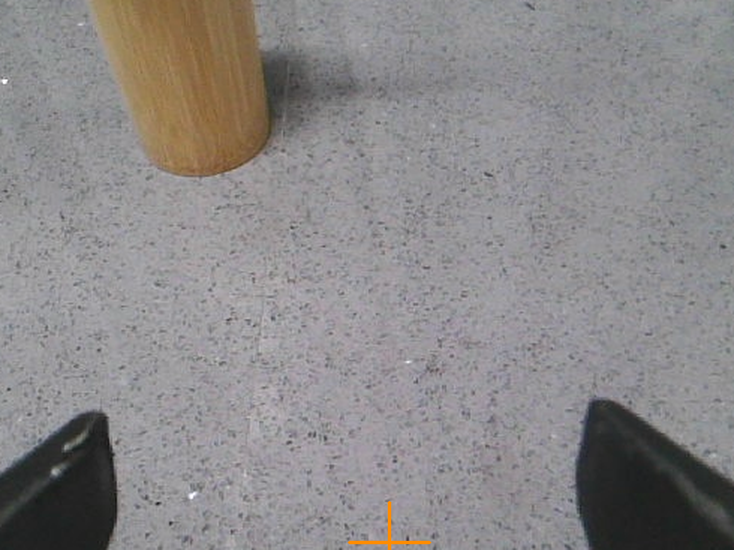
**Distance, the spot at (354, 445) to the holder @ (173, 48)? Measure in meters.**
approximately 0.21 m

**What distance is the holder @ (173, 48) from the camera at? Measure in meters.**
approximately 0.36 m

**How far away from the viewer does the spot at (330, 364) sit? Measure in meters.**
approximately 0.35 m

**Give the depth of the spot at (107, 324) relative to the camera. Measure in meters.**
approximately 0.37 m

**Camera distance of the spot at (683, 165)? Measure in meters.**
approximately 0.43 m

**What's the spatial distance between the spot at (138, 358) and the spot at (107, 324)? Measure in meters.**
approximately 0.03 m

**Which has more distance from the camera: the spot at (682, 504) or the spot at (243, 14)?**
the spot at (243, 14)

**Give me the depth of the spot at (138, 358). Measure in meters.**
approximately 0.35 m

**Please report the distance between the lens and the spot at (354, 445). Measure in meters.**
approximately 0.32 m

